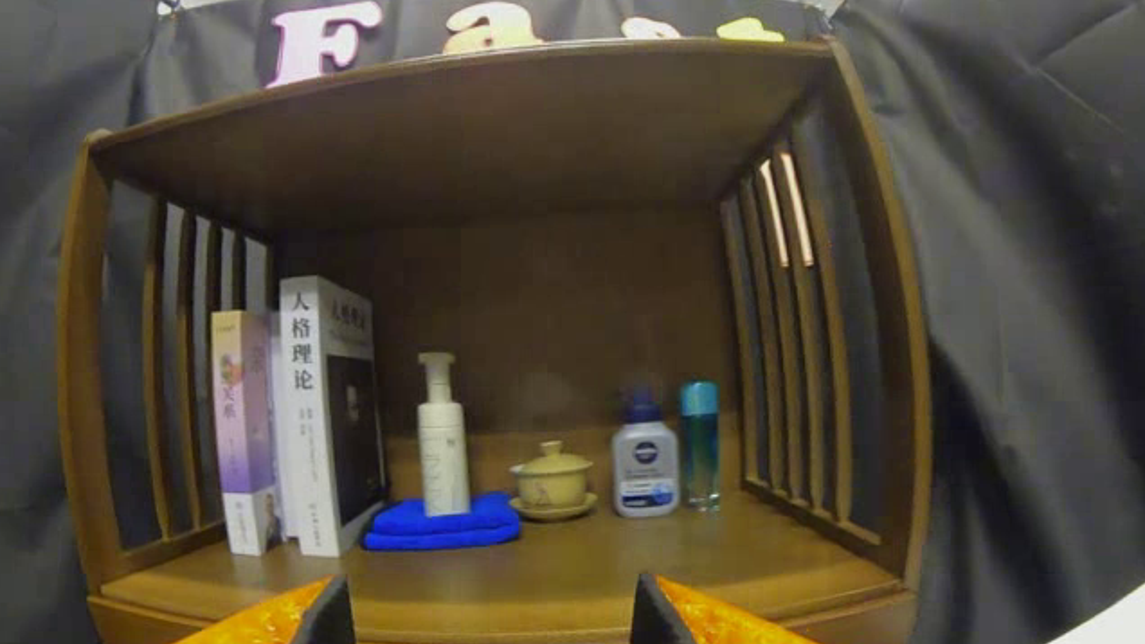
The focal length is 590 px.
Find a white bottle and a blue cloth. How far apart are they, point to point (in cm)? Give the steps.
White bottle: at (438, 416), depth ~ 55.3 cm
Blue cloth: at (468, 529), depth ~ 48.7 cm
Offset in the image plane ~ 11.0 cm
Depth offset = 55.3 - 48.7 = 6.6 cm
Straight-line distance = sqrt(offset in the image plane**2 + depth offset**2) = sqrt(11.0**2 + 6.6**2) = 12.8 cm
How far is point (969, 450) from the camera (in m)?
0.81
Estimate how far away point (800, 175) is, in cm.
40.1
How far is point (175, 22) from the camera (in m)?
1.17
